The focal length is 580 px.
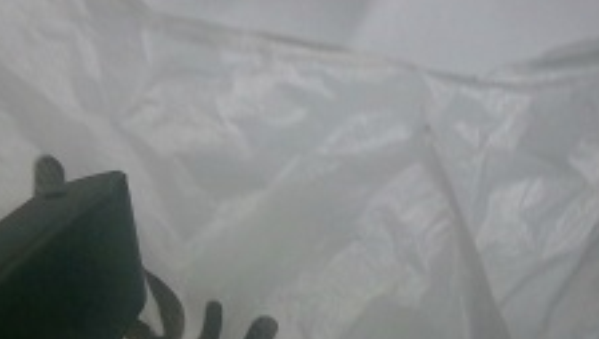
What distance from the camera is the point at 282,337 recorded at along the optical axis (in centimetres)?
19.2

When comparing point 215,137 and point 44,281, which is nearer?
point 44,281

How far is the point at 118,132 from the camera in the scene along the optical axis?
0.24 meters

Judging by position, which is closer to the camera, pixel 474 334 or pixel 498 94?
pixel 474 334

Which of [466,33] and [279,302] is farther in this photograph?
[466,33]

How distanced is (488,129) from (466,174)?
0.03 metres

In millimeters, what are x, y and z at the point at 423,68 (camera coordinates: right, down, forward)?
(57, -46, 264)

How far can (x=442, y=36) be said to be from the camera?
0.921 feet

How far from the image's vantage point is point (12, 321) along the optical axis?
6.8cm

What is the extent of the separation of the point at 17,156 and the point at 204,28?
0.318 feet

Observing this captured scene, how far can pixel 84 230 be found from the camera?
83 mm

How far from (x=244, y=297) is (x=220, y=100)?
91 millimetres

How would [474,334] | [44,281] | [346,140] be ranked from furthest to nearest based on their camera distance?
[346,140], [474,334], [44,281]

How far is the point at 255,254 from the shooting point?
212 millimetres

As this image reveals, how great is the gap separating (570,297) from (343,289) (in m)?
0.08

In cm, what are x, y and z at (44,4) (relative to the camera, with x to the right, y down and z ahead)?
(-11.4, -7.4, 28.5)

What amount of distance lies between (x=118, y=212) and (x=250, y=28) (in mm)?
205

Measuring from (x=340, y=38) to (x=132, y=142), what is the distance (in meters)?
0.11

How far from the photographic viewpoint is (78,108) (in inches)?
9.95

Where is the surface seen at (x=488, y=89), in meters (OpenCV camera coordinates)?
(0.084, -0.036, 0.252)

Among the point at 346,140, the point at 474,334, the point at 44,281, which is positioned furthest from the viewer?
the point at 346,140

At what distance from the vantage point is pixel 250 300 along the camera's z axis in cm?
20.2

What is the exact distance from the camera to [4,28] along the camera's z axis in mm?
277
